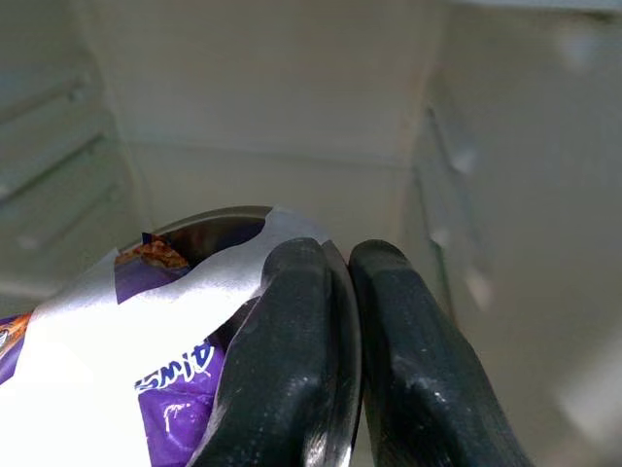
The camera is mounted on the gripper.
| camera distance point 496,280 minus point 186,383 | 0.092 meters |
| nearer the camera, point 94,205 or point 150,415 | point 150,415 |
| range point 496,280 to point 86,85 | 0.420 meters |
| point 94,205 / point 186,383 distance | 0.400 meters |
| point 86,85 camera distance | 0.399 meters |
